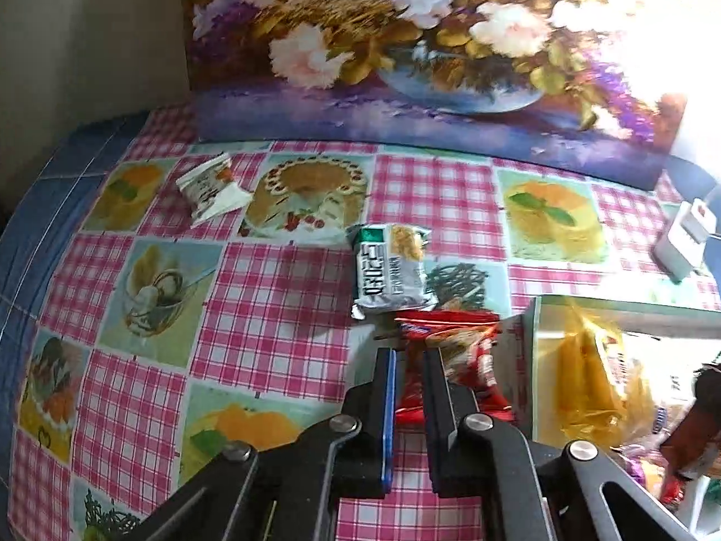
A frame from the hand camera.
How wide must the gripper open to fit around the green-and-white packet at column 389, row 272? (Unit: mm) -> 50 millimeters
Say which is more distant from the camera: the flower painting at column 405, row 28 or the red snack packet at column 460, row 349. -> The flower painting
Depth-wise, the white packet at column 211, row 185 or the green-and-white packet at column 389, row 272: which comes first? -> The green-and-white packet
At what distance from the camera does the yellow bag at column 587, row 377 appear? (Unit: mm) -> 191 millimeters
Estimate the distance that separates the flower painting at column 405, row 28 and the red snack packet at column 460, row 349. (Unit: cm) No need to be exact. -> 29 centimeters
